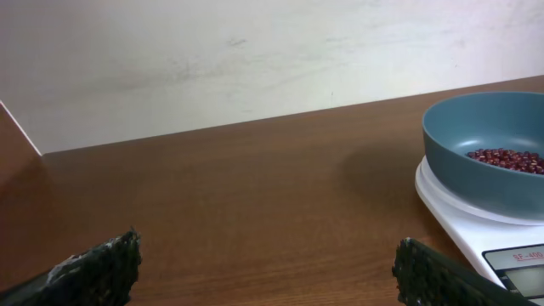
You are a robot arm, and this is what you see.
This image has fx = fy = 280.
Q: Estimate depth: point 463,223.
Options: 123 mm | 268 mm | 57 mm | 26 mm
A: 268 mm
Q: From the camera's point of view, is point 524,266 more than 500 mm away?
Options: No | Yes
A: No
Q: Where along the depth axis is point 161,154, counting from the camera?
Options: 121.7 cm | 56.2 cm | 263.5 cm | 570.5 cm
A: 56.2 cm
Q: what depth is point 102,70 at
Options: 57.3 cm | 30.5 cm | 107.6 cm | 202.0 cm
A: 57.3 cm
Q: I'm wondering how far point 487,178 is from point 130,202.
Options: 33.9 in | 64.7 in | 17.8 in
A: 17.8 in
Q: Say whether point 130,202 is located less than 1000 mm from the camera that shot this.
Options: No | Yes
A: Yes
